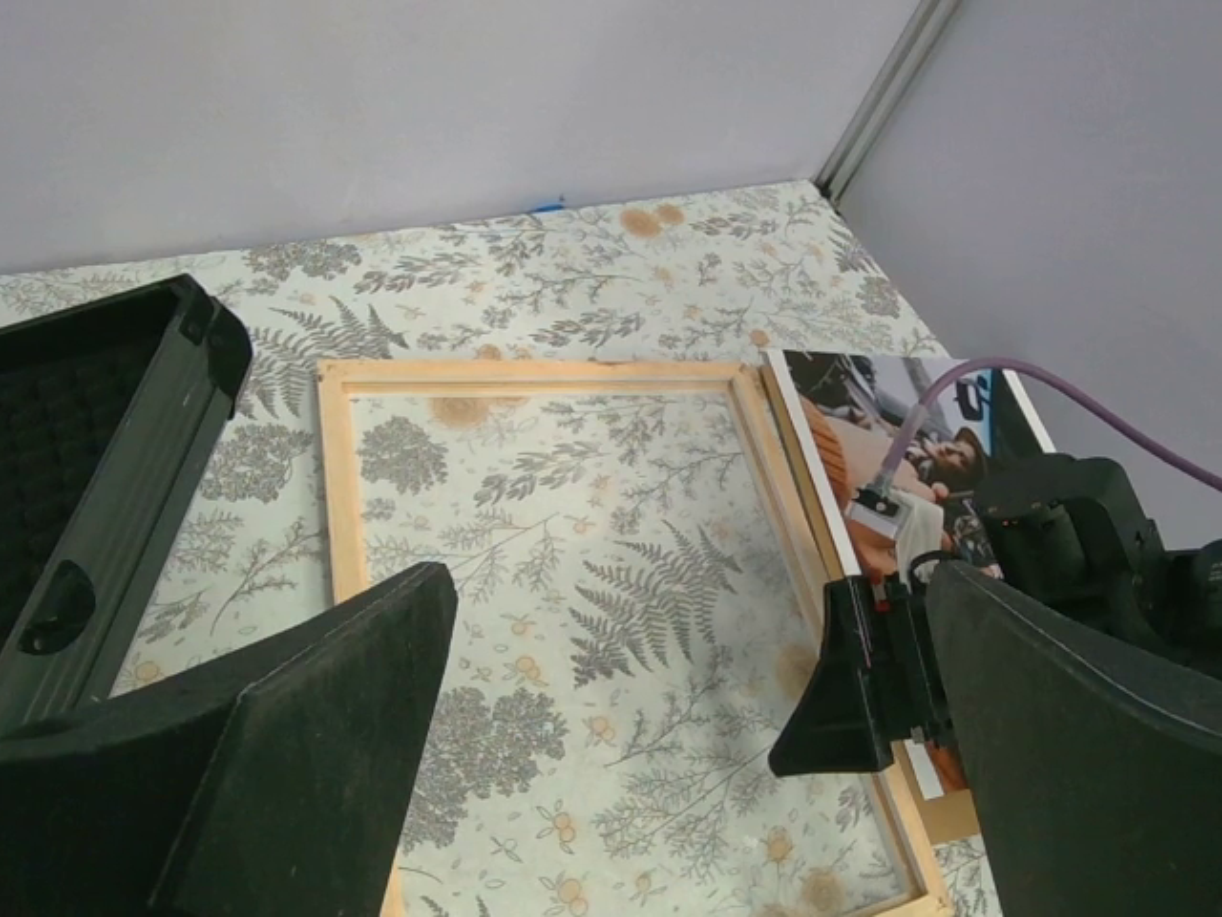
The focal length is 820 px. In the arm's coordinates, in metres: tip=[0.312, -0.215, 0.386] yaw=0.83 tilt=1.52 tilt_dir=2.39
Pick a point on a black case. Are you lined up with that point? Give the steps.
Black case: pixel (58, 411)
Where the gripper would land if lowered vertically: (445, 901)
Gap right in the image: about -0.224 m
Gap up in the image: about 0.171 m
Image right, in the arm's axes = (cos(yaw), sin(yaw)) = (cos(0.83), sin(0.83)) = (0.675, 0.738)
Image up, in the arm's axes = (-sin(yaw), cos(yaw)) = (-0.738, 0.675)
Move = gap right * image right + gap up * image up = -0.224 * (0.675, 0.738) + 0.171 * (-0.738, 0.675) = (-0.277, -0.050) m
Goal = tip + move = (0.312, -0.215) + (-0.277, -0.050) = (0.035, -0.265) m
Distance to move = sqrt((-0.277)^2 + (-0.050)^2) = 0.281 m
Lined up (within 0.02 m)? 0.281 >= 0.02, so no
